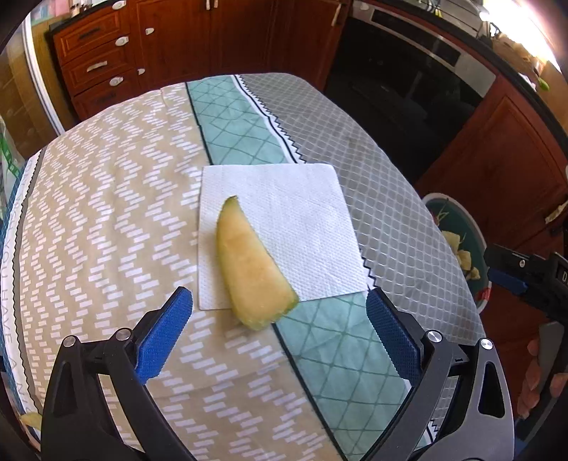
Find a dark oven and give the pixel. Not visible? Then just say missing. (x=408, y=81)
Point to the cloth-covered table. Not visible? Then just say missing. (x=106, y=212)
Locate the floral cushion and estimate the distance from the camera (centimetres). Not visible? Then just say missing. missing
Would the yellow melon rind seen at (x=250, y=269) make it through a 6.7 centimetres-wide passage? Not visible? Then just say missing. Yes
Give the pixel coordinates of the white paper napkin. Not visible? Then just say missing. (x=284, y=219)
